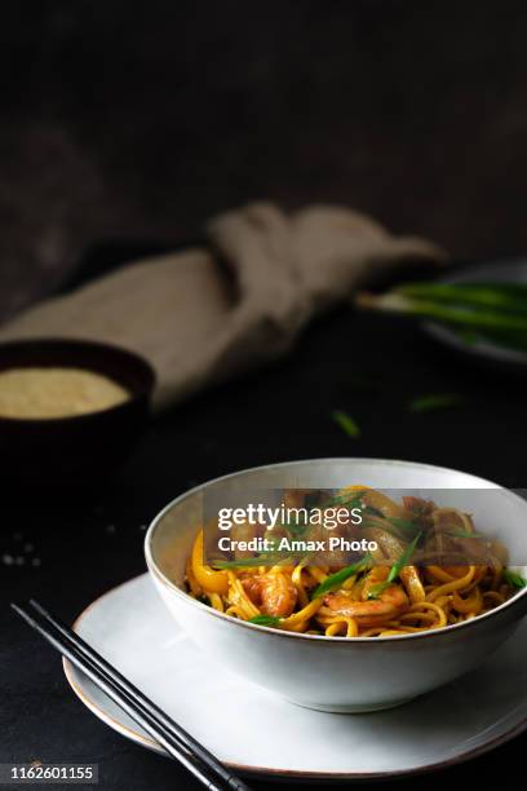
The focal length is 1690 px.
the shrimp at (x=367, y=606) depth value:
776 millimeters
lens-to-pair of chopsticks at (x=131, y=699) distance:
774 millimeters
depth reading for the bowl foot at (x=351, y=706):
775 millimeters
